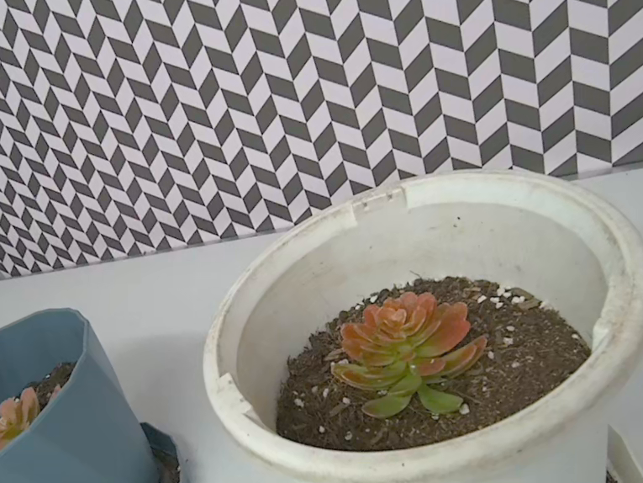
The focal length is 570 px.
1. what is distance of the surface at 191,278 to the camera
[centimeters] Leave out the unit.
58.7
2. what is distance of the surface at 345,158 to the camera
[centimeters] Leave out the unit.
56.6
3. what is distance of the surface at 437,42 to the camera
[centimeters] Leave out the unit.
49.6
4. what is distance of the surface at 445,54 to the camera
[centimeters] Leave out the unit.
49.8
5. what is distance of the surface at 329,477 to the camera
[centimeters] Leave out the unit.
17.8
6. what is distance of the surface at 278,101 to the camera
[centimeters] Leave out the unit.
54.8
